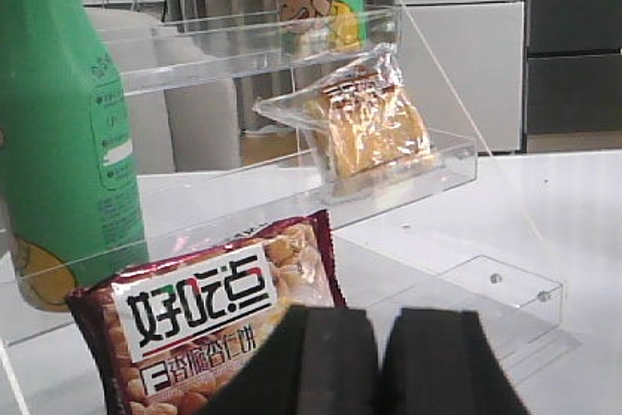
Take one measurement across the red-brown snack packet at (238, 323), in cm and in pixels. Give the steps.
Real span ≈ 13.0 cm
Opposite edges: (99, 371), (338, 290)
Span in the image = √((338 - 99)² + (371 - 290)²) = 252 px
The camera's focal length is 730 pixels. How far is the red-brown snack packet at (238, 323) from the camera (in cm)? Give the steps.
Distance from the camera = focal length × real span / span in the image = 730 × 13.0 / 252 = 37.7 cm
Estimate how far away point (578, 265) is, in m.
0.626
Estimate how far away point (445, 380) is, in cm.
9.1
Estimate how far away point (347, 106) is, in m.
0.495
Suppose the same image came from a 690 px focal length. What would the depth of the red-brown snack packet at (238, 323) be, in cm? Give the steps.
Distance from the camera = focal length × real span / span in the image = 690 × 13.0 / 252 = 35.6 cm
